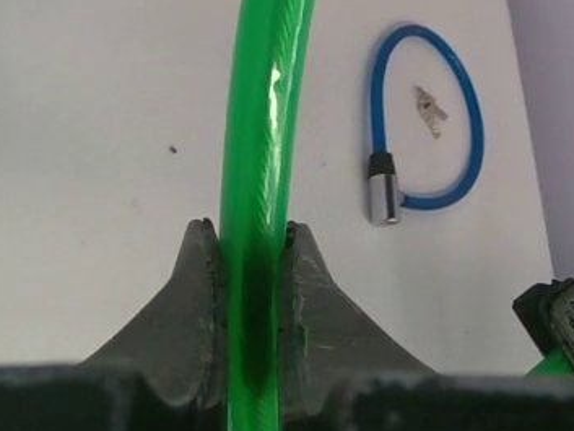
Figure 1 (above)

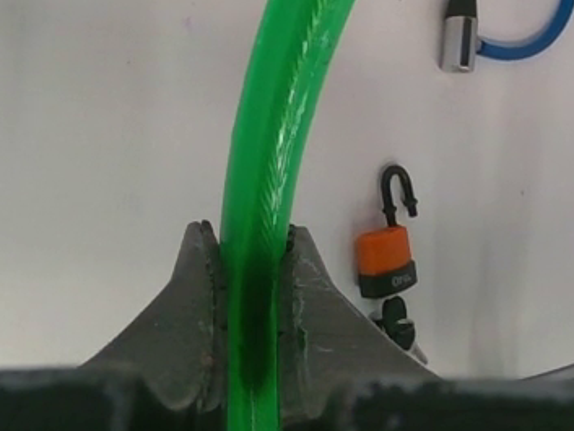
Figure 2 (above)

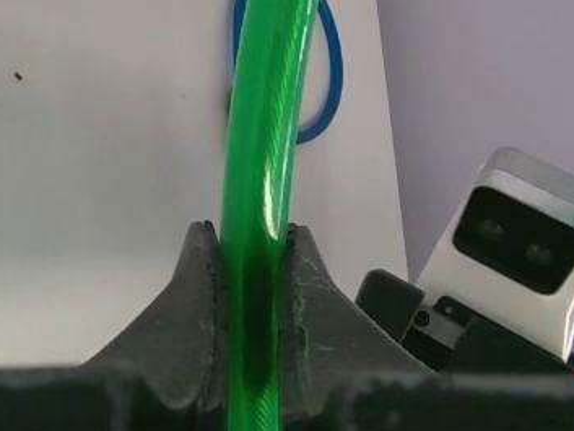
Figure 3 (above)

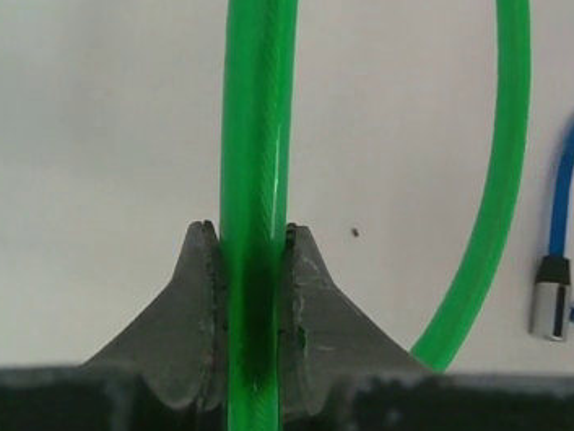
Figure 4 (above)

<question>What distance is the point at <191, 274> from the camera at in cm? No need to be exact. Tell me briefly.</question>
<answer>Estimated at 11 centimetres.</answer>
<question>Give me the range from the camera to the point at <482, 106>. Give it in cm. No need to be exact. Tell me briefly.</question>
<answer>Maybe 49 centimetres.</answer>
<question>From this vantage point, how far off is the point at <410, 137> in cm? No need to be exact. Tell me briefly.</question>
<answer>Roughly 43 centimetres.</answer>
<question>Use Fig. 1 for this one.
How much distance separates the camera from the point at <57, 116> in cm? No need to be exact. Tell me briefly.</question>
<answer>It's roughly 40 centimetres from the lens.</answer>
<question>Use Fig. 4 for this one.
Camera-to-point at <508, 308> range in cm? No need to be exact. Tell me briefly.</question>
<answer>Around 50 centimetres.</answer>
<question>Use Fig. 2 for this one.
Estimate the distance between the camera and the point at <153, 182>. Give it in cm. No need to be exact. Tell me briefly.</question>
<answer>I'd estimate 37 centimetres.</answer>
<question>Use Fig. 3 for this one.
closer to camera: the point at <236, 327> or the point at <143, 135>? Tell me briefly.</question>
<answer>The point at <236, 327> is closer to the camera.</answer>
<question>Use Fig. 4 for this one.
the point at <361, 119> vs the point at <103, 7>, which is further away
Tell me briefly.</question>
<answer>It would be the point at <361, 119>.</answer>
